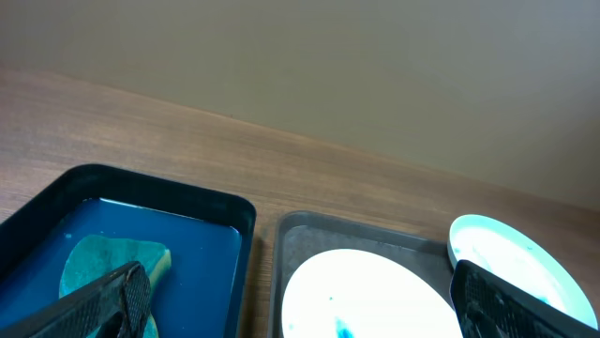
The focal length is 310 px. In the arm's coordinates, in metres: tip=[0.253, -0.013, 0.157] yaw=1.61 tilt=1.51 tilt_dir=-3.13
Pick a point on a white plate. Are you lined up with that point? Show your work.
White plate: pixel (365, 293)
Spot straight below the gripper: below the picture
Gap right in the picture ≈ 0.124 m
Gap up in the picture ≈ 0.147 m
Picture right, in the arm's axes = (cos(yaw), sin(yaw)) = (cos(1.61), sin(1.61)) = (-0.039, 0.999)
Picture up, in the arm's axes = (-sin(yaw), cos(yaw)) = (-0.999, -0.039)
Move = gap right · picture right + gap up · picture up = 0.124 · (-0.039, 0.999) + 0.147 · (-0.999, -0.039) = (-0.152, 0.118) m
Target = tip + move = (0.253, -0.013) + (-0.152, 0.118) = (0.101, 0.105) m
Distance to move = √((-0.152)² + 0.118²) = 0.192 m
Lined up (within 0.02 m)? 0.192 ≥ 0.02, so no
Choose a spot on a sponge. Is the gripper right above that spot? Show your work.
Sponge: pixel (94, 261)
Spot straight below the gripper: below the picture
Gap right in the picture ≈ -0.119 m
Gap up in the picture ≈ 0.098 m
Picture right, in the arm's axes = (cos(yaw), sin(yaw)) = (cos(1.61), sin(1.61)) = (-0.039, 0.999)
Picture up, in the arm's axes = (-sin(yaw), cos(yaw)) = (-0.999, -0.039)
Move = gap right · picture right + gap up · picture up = -0.119 · (-0.039, 0.999) + 0.098 · (-0.999, -0.039) = (-0.093, -0.123) m
Target = tip + move = (0.253, -0.013) + (-0.093, -0.123) = (0.160, -0.136) m
Distance to move = √((-0.093)² + (-0.123)²) = 0.154 m
Lined up (within 0.02 m)? 0.154 ≥ 0.02, so no
